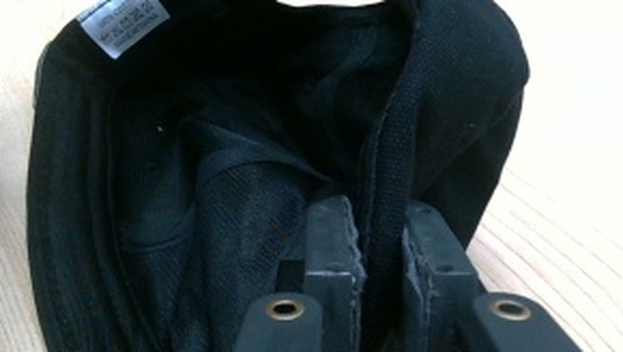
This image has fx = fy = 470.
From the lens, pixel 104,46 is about 195mm away.
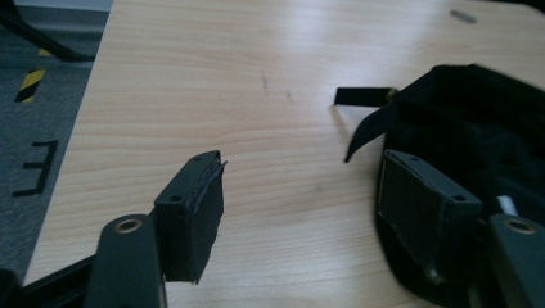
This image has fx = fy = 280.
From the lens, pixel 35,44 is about 1020mm away.
